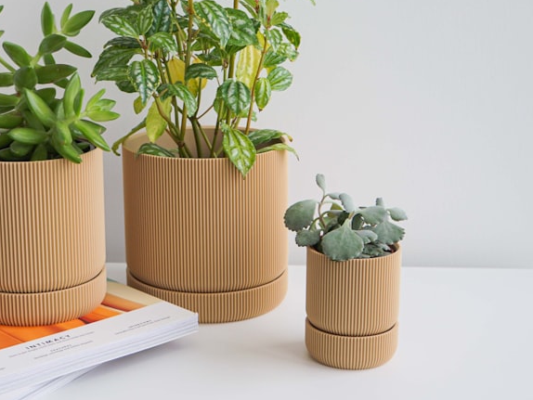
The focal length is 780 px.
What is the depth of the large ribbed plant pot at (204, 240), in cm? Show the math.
Edges: (204, 158), (204, 324)
True size ≈ 18.9 cm
Apparent size = 324 - 158 = 166 px
Depth = focal length · true size / apparent size = 780 · 18.9 / 166 = 88.8 cm
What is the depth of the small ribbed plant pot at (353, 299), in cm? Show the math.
Edges: (354, 258), (354, 370)
True size ≈ 11.2 cm
Apparent size = 370 - 258 = 112 px
Depth = focal length · true size / apparent size = 780 · 11.2 / 112 = 78.0 cm
